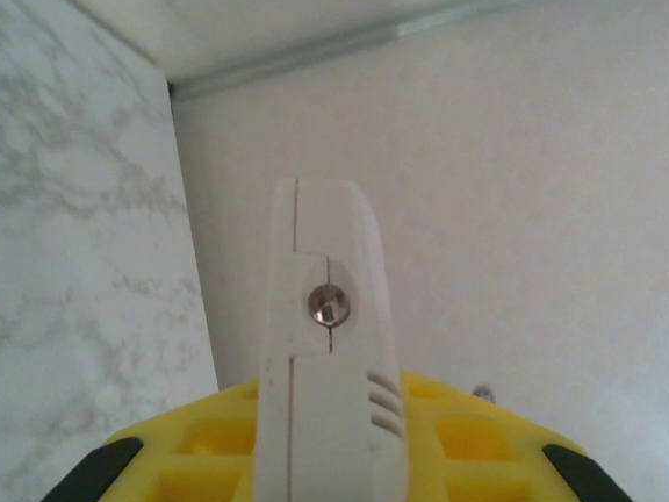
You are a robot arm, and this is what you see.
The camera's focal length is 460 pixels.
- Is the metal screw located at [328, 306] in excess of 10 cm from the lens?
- No.
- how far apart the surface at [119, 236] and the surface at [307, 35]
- 43.7 cm.
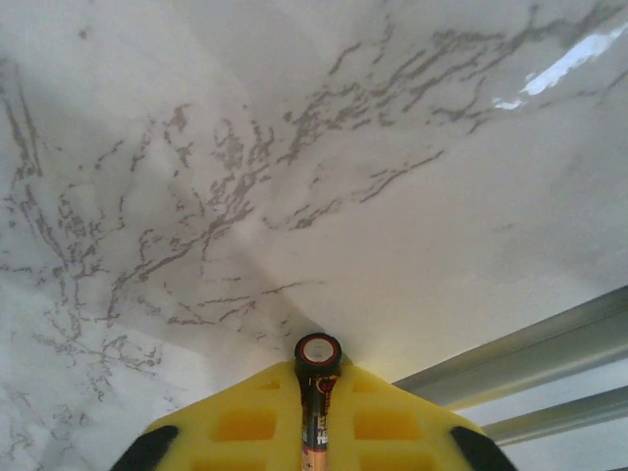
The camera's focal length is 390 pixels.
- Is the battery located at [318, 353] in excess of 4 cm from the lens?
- Yes.
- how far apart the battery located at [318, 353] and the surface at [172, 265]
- 3.6 cm.
